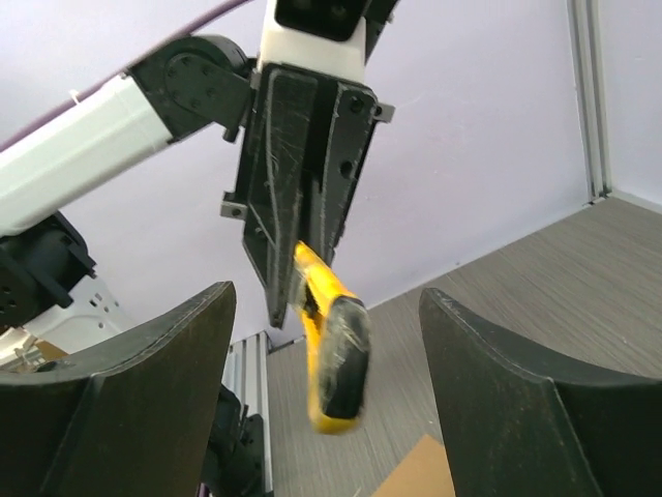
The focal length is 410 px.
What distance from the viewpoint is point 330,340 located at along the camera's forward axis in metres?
0.096

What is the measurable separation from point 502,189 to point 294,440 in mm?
573

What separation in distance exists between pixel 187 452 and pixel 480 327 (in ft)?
0.267

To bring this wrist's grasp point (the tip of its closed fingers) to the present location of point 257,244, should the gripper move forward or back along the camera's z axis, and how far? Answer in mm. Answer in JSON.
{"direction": "forward", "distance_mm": 85}

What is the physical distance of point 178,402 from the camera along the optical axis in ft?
0.317

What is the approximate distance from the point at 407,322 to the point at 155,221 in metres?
0.455

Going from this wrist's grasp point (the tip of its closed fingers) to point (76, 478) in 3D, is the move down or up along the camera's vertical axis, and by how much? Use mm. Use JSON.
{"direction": "down", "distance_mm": 18}

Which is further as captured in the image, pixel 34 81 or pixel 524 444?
pixel 34 81

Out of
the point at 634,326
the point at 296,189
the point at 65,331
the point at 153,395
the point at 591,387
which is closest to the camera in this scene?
the point at 591,387

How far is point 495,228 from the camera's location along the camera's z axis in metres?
0.799

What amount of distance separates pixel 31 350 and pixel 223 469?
0.251 meters

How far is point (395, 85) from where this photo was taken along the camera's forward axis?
65.9 centimetres

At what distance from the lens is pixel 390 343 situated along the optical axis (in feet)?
2.132

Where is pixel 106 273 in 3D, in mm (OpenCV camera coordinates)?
(-396, 45, 703)

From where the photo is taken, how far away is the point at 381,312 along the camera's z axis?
72.6 cm

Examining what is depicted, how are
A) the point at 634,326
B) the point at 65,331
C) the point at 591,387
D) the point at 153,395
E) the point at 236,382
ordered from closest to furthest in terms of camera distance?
the point at 591,387, the point at 153,395, the point at 65,331, the point at 634,326, the point at 236,382

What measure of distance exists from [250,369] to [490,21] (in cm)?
71.2

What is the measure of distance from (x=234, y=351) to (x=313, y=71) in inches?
26.92

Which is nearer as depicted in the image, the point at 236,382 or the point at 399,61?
the point at 399,61

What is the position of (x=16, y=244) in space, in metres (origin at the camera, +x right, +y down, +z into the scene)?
(-0.261, -0.003, 0.330)

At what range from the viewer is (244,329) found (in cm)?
80.7

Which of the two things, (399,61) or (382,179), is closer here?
(399,61)

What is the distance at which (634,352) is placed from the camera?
1.555ft

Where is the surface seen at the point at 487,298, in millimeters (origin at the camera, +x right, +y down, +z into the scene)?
(249, 81, 647)

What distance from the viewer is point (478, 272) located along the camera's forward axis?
712 mm

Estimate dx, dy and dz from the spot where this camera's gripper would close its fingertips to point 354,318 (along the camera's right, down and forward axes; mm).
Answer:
(8, -1, -52)

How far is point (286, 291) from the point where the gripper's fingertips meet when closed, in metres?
0.041
